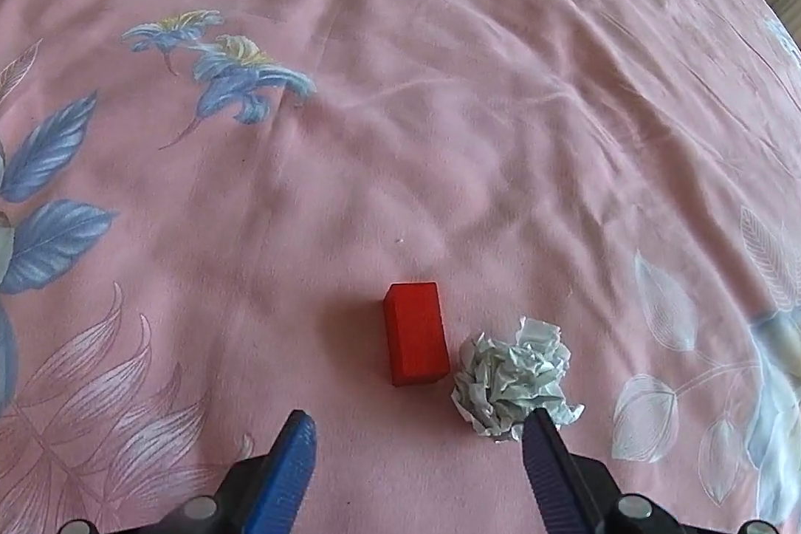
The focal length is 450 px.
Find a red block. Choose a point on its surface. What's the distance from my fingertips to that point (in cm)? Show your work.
Where the fingertips would meet: pixel (422, 426), depth ≈ 13.1 cm
Red block: pixel (419, 359), depth ≈ 17.9 cm
Ahead = object depth - fingertip depth = 17.9 - 13.1 = 4.8 cm
Right of the fingertips ≈ -0.1 cm
Down from the fingertips ≈ -1.5 cm
Total distance = √(ahead² + right² + down²) = √(4.8² + (-0.1)² + (-1.5)²) = 5.0 cm
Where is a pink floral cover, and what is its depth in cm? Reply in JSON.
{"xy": [206, 86], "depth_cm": 20.1}
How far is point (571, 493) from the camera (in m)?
0.08
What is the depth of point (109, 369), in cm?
15.2
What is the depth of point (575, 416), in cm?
17.5
